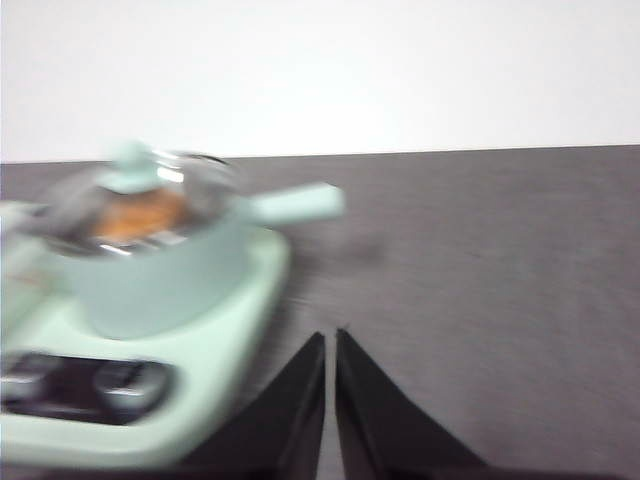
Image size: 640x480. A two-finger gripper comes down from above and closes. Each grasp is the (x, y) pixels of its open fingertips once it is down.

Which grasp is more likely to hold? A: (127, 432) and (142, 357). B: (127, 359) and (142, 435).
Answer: A

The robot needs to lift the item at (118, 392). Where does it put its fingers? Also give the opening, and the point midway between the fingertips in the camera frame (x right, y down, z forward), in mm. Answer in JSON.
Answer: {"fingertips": [[68, 403], [200, 384]], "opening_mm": 86, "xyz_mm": [-128, 103, 299]}

